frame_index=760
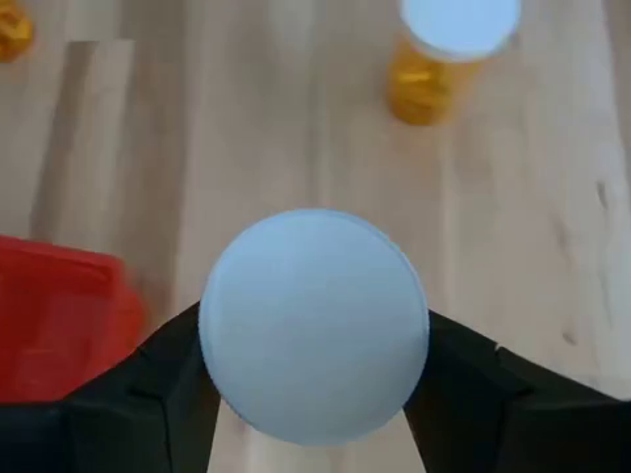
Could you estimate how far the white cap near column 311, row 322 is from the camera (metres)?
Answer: approx. 0.082 meters
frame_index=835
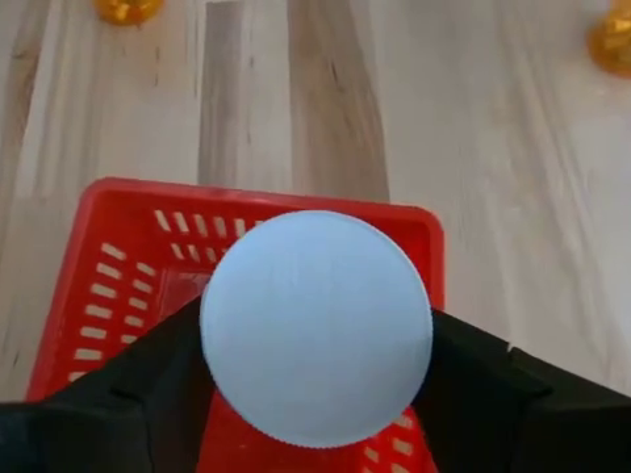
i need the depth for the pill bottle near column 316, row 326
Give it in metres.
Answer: approx. 0.081 meters
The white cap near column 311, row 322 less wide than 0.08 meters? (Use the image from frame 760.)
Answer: yes
